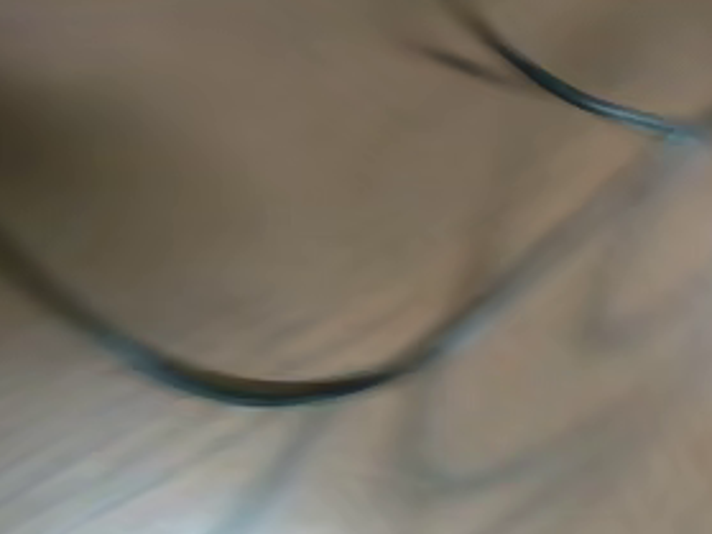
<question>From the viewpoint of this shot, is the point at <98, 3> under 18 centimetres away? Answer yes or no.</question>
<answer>no</answer>
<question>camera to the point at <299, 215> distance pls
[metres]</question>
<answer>Roughly 0.284 metres.</answer>
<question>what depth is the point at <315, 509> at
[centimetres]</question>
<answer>26.6 centimetres.</answer>
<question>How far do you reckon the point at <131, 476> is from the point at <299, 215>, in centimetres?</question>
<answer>That's roughly 9.9 centimetres.</answer>
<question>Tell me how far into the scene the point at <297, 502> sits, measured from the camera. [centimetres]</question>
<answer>It's about 26.4 centimetres away.</answer>
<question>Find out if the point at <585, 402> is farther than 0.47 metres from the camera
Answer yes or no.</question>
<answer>no</answer>
